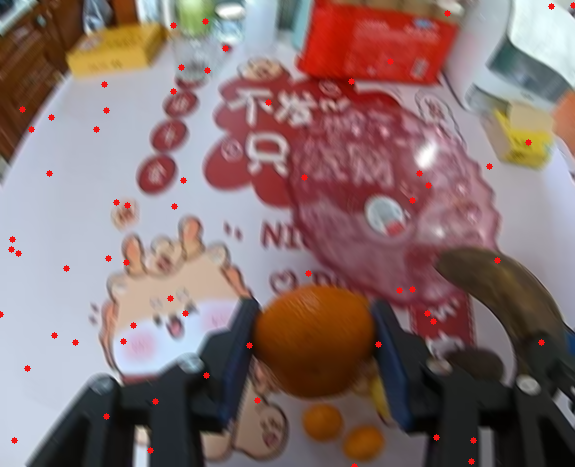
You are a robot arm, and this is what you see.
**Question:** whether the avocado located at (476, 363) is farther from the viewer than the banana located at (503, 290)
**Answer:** yes

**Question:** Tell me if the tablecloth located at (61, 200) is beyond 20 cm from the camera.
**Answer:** yes

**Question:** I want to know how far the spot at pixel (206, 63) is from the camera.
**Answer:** The spot at pixel (206, 63) sits about 45.3 cm away.

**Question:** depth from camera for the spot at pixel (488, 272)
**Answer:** About 14.1 cm from the camera.

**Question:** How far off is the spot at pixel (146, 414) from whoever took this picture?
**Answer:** Around 6.8 cm.

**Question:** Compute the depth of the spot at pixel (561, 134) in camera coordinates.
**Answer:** Roughly 141.4 cm.

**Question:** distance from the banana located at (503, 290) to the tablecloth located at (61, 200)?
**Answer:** Roughly 49.0 cm.

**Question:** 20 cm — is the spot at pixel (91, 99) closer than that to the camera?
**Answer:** no

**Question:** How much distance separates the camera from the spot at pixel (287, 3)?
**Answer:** Approximately 52.5 cm.

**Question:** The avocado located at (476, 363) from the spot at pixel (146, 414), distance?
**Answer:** Just about 33.2 cm.

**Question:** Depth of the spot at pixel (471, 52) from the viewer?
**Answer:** Maybe 42.9 cm.

